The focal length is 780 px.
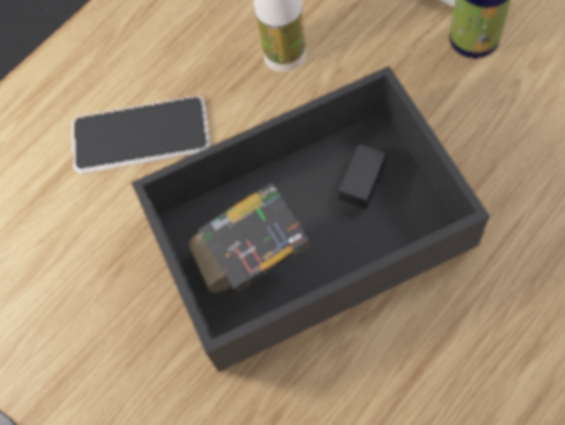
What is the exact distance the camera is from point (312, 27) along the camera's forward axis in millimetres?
954

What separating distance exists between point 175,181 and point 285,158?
13.3 cm

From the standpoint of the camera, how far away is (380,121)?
886mm

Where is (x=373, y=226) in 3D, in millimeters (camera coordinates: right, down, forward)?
(97, 15, 833)

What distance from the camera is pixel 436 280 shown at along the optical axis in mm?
804

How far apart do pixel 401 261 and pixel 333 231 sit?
111mm

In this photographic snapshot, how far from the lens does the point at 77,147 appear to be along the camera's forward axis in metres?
0.90

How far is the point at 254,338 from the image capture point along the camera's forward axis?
29.20 inches

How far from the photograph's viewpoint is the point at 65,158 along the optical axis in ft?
2.97

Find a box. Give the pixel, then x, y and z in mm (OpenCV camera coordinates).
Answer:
[254, 236], at (-27, 24, 764)

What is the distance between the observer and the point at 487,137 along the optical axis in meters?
0.87

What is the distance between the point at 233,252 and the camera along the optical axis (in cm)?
76.3

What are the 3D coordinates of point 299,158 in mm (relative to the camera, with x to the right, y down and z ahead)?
(20, -61, 875)

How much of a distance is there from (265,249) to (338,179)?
0.479 ft

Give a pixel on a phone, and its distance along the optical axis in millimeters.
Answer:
(139, 135), 900 millimeters
